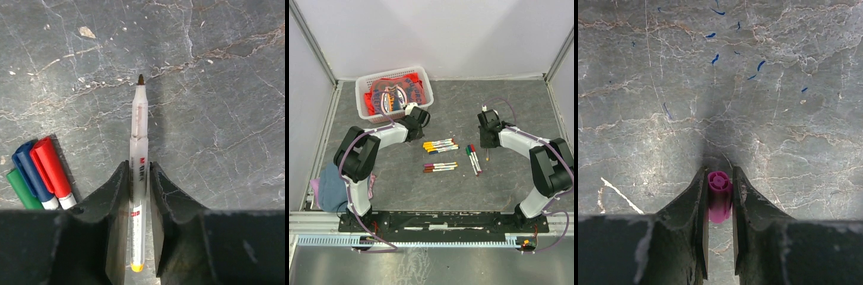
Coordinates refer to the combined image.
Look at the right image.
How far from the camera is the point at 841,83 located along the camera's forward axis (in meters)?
0.144

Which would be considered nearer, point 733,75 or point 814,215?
point 733,75

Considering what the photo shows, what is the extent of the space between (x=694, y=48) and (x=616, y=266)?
0.128 m

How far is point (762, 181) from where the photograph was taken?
0.154m

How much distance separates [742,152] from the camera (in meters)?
0.150

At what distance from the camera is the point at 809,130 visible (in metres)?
0.149

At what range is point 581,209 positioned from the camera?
0.153 metres

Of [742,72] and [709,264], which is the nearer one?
[742,72]

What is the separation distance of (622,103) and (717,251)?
118 mm

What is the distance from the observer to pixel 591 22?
0.433 ft

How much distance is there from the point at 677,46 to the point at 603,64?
4.5 cm

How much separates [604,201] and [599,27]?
10.6cm

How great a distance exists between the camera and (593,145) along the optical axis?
14.6cm

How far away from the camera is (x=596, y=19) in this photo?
132 millimetres

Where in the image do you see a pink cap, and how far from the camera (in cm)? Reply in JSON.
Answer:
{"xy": [719, 199], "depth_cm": 12.8}

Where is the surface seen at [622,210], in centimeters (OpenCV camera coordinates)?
(-6.5, 4.5, 15.5)

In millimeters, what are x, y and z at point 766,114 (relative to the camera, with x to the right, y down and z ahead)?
(29, -18, 146)
